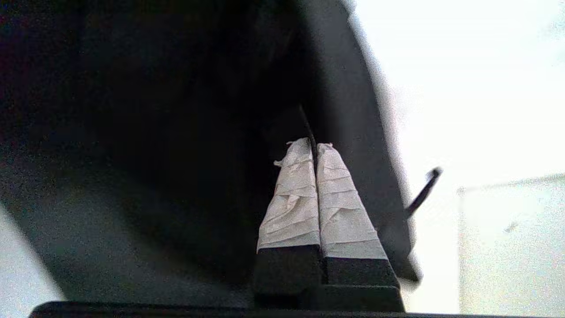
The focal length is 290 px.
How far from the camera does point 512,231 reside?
1.924 feet

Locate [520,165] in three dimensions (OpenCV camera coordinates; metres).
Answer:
(0.509, 0.002, 0.605)

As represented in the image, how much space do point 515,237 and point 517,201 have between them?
8.2cm

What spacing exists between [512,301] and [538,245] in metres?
0.119

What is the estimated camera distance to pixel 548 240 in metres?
0.540

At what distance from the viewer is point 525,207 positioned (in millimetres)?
592

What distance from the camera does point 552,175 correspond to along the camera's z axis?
0.589m

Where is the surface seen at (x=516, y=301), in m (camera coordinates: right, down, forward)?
(0.431, 0.253, 0.523)

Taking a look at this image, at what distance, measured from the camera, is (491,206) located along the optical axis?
63.8 cm

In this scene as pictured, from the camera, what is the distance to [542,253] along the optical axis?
0.535 meters

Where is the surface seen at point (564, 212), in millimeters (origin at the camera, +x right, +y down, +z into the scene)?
(543, 91, 546)

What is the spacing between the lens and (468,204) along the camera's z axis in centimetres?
67.2

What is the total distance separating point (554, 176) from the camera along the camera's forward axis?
587mm

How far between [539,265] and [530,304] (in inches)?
2.93

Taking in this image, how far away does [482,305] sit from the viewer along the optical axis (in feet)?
1.823

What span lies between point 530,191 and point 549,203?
0.134 feet
